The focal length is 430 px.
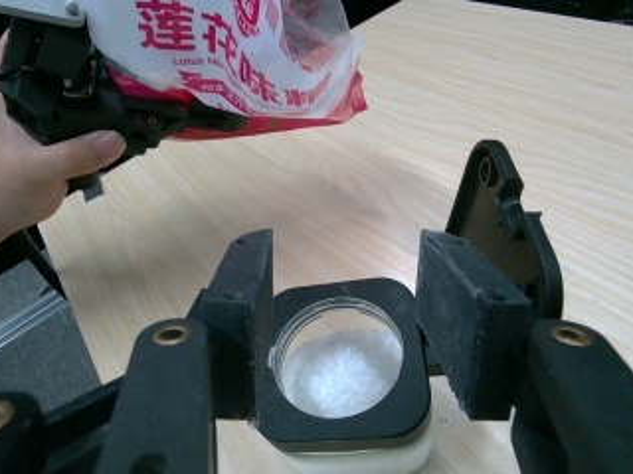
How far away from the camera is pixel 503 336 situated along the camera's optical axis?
7.1 centimetres

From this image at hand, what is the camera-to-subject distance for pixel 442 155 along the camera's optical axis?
37.9cm

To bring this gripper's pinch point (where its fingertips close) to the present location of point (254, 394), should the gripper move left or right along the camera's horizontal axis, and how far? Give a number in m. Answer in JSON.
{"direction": "left", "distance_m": 0.019}

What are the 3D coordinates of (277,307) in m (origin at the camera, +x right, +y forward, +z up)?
(-0.018, 0.206, -0.034)

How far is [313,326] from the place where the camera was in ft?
0.67

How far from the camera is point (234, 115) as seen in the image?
27.9cm

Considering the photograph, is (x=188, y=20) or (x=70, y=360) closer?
(x=188, y=20)

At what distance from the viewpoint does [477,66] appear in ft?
1.51

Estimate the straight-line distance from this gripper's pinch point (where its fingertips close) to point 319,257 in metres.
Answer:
0.22

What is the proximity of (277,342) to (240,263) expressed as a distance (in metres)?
0.12

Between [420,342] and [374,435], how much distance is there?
0.04m

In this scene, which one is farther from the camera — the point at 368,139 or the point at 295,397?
the point at 368,139

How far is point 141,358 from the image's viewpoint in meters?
0.06

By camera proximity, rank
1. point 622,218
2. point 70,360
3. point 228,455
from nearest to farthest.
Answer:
point 228,455, point 622,218, point 70,360

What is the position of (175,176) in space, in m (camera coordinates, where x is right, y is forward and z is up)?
(-0.148, 0.448, 0.063)

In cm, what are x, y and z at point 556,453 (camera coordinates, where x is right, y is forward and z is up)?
(3.5, 6.3, -3.2)

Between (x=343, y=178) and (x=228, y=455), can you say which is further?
(x=343, y=178)

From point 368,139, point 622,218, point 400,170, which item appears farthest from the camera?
point 368,139

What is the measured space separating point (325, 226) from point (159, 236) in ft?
0.51

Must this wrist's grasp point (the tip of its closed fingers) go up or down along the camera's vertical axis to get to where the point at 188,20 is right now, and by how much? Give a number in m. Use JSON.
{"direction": "up", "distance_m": 0.104}

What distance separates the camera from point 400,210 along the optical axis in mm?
345

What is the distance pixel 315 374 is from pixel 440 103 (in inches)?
13.27

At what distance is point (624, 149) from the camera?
0.34 m

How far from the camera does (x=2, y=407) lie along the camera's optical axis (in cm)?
5.5

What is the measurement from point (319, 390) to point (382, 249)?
162mm

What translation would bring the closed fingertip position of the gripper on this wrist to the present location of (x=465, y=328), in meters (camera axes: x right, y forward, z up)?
(0.020, -0.035, -0.010)

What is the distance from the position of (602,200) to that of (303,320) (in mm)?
245
